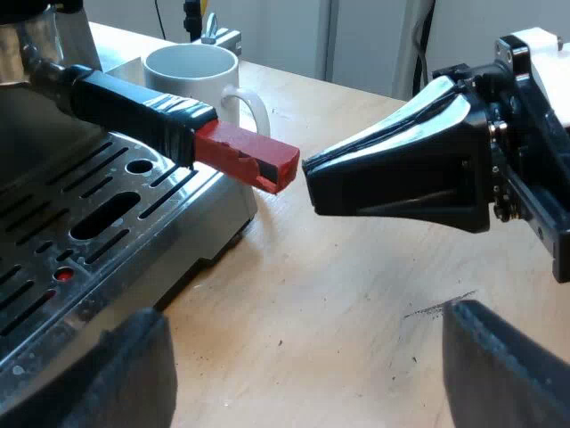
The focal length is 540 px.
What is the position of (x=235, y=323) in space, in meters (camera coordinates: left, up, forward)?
(0.038, -0.064, 0.360)

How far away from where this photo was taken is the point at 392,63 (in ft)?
4.039

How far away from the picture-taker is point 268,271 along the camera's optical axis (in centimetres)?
40.0

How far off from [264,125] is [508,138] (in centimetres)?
27.7

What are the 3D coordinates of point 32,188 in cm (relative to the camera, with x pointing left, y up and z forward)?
(17.8, 2.7, 37.4)

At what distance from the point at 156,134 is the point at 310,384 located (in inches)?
6.76

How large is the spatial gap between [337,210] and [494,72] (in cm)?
8.1

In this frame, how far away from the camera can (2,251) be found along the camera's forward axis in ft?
1.054

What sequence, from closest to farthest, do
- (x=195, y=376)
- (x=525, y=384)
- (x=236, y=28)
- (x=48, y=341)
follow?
(x=525, y=384)
(x=48, y=341)
(x=195, y=376)
(x=236, y=28)

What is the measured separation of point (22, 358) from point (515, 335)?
24.3cm

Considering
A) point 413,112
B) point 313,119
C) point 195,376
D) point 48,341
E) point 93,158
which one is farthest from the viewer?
point 313,119

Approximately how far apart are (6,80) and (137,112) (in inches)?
2.96

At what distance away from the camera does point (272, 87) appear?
65.7cm

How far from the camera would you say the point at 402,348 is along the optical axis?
0.350 meters

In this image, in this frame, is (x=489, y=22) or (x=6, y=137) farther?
(x=489, y=22)

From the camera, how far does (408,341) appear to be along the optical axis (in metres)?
0.355

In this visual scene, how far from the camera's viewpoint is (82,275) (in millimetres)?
308

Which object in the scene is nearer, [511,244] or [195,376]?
[195,376]

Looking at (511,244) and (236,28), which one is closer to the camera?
(511,244)

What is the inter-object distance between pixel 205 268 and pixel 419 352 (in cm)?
16.2

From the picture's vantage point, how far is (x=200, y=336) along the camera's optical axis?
34.9 cm

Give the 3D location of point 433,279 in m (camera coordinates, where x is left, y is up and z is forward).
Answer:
(-0.105, -0.039, 0.403)

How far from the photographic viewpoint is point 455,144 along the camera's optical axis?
19.7cm
